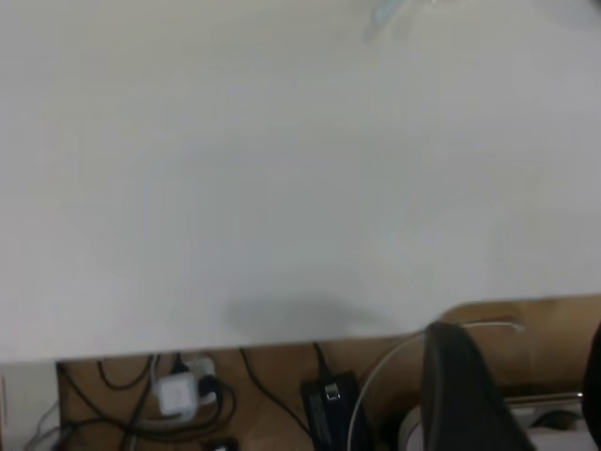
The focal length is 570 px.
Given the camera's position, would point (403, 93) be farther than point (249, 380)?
No

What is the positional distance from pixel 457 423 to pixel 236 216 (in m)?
0.45

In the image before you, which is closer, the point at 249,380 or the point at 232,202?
the point at 232,202

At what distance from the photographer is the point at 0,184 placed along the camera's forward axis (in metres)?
0.54

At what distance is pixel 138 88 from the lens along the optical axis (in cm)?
54.2

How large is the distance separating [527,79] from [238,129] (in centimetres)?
26.7

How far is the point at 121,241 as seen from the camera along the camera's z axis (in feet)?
1.74

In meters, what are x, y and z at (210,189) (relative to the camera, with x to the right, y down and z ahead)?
(-0.089, -0.040, 0.532)

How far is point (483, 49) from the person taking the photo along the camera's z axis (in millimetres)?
532

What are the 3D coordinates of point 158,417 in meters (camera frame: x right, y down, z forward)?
(-0.342, 0.427, 1.334)

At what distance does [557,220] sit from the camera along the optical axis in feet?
1.69

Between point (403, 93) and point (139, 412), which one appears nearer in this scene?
point (403, 93)

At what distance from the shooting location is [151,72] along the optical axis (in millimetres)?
543

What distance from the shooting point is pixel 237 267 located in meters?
0.52

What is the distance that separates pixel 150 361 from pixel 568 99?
1.10 meters

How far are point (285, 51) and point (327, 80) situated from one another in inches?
1.91

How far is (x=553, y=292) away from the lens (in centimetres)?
51.1

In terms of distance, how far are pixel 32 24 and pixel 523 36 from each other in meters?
0.46

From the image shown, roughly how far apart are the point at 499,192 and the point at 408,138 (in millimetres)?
95

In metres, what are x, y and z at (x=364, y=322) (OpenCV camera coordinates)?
(0.052, 0.081, 0.515)

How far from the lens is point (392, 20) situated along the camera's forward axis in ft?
1.76
